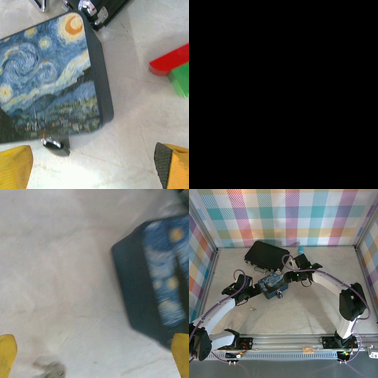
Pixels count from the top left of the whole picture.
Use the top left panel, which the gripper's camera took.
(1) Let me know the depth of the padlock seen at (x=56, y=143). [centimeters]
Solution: 20 centimeters
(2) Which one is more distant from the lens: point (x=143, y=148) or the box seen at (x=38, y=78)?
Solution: point (x=143, y=148)
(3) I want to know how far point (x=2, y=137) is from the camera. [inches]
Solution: 7 inches
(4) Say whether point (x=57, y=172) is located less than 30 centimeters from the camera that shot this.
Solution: yes
